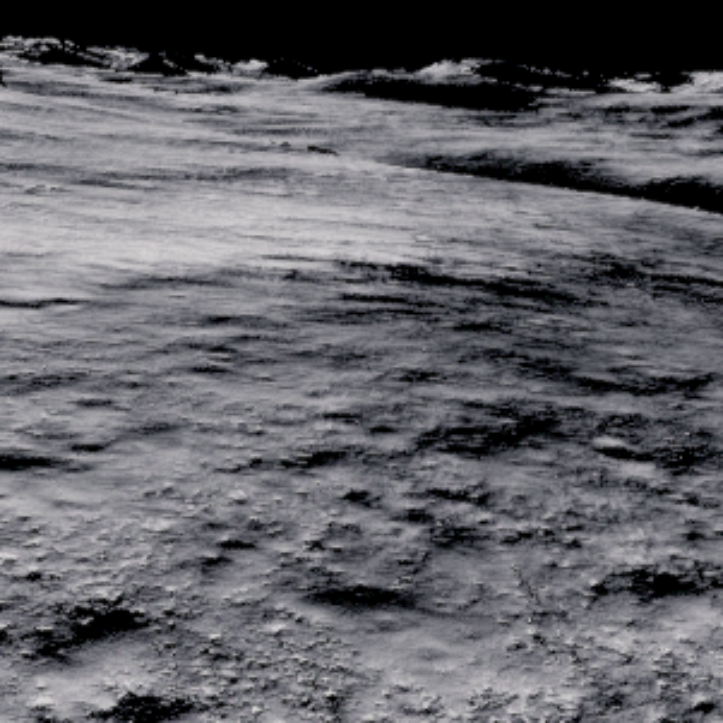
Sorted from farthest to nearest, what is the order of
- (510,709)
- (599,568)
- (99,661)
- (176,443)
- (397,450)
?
(397,450) > (176,443) > (599,568) > (510,709) > (99,661)

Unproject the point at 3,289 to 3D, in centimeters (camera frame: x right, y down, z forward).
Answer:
(-713, -139, 1487)

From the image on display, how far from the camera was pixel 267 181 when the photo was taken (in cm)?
3645

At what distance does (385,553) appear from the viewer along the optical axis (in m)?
7.82

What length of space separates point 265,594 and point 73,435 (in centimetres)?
383

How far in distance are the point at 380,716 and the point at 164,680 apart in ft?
5.51

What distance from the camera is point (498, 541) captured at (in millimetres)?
8486

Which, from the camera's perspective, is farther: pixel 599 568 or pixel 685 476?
pixel 685 476

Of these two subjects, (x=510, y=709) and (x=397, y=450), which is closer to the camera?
(x=510, y=709)

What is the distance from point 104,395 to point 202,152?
127ft

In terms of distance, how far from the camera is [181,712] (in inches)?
206

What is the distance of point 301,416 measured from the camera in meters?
10.8

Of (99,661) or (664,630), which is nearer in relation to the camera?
(99,661)

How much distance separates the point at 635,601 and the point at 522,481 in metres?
2.46

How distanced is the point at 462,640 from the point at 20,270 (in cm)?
1352

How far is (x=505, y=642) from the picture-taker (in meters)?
6.80

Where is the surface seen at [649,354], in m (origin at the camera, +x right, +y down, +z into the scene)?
(6.12, -0.02, 17.59)

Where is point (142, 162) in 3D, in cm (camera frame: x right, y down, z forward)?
(-1099, -966, 3875)

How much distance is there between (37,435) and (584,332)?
12.9 meters

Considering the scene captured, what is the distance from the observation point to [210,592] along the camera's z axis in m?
6.66

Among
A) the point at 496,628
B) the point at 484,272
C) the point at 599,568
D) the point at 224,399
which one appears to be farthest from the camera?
the point at 484,272

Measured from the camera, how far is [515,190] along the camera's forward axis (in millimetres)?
43384

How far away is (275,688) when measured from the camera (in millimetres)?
5668
